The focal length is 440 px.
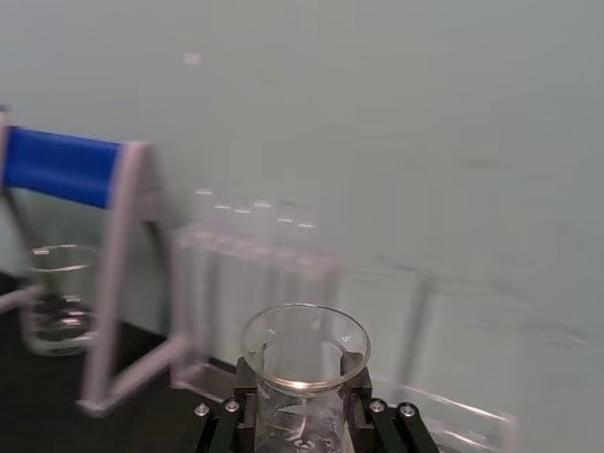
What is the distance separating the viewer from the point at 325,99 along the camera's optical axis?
41.8 cm

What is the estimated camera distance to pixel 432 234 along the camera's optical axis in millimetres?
404

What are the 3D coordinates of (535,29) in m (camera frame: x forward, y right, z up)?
(0.336, 0.173, 0.146)

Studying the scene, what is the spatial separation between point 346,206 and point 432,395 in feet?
0.654

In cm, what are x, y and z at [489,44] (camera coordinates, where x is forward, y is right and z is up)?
(35.0, 14.5, 14.1)

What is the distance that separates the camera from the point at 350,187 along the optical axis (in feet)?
1.402

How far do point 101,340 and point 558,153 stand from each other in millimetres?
434

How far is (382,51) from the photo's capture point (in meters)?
0.385

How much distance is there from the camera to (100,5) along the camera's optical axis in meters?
0.511

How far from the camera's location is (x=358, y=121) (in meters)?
0.409

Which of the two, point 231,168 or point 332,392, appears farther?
point 231,168

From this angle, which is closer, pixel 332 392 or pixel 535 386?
pixel 332 392

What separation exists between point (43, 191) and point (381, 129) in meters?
0.365

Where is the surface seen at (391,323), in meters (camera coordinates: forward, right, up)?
(0.441, 0.089, -0.096)

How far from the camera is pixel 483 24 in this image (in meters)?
0.349

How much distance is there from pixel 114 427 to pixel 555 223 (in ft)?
1.434

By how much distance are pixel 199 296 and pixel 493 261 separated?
29.2 cm

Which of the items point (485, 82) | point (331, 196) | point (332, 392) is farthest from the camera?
point (331, 196)

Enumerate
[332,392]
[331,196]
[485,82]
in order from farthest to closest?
[331,196] > [485,82] > [332,392]

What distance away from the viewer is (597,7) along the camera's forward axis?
318 mm

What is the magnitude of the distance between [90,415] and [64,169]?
256 millimetres

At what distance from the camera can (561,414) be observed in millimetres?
391
